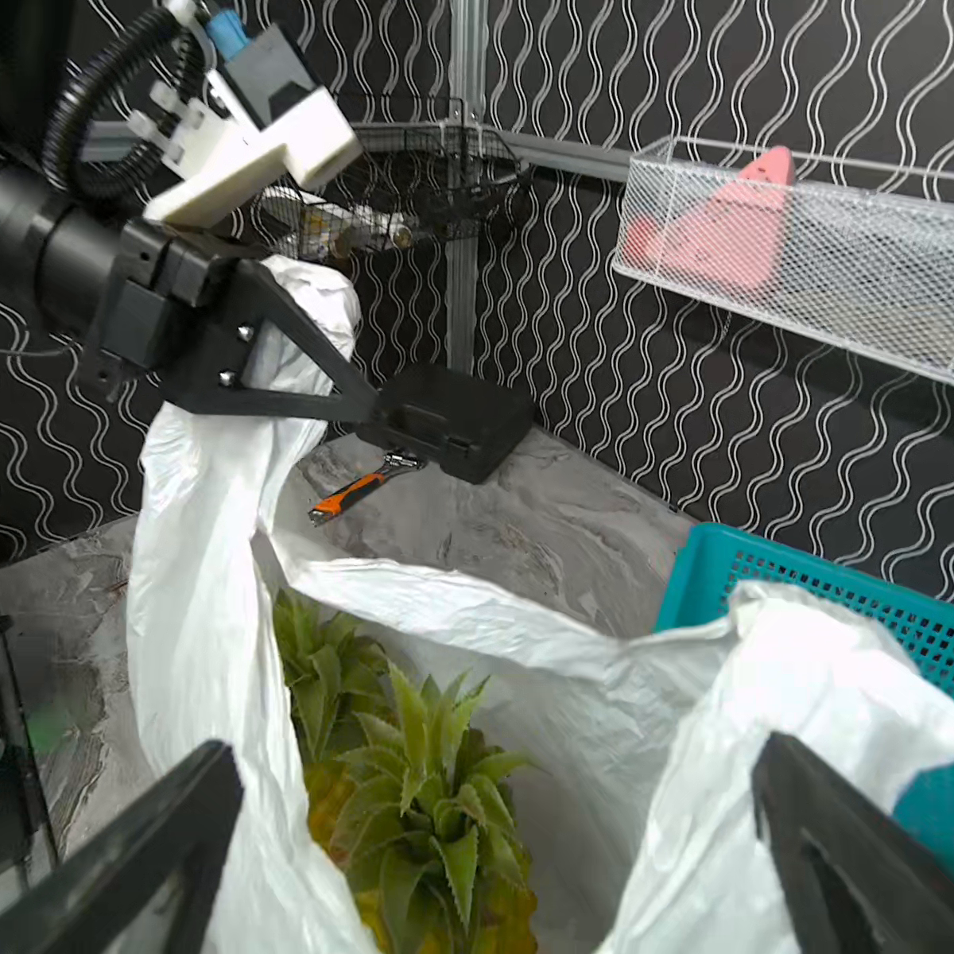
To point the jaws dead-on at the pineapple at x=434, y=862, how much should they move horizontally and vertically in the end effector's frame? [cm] left by 3.2 centimeters, down by 15.8 centimeters
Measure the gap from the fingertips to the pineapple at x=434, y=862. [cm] 17.7 centimeters
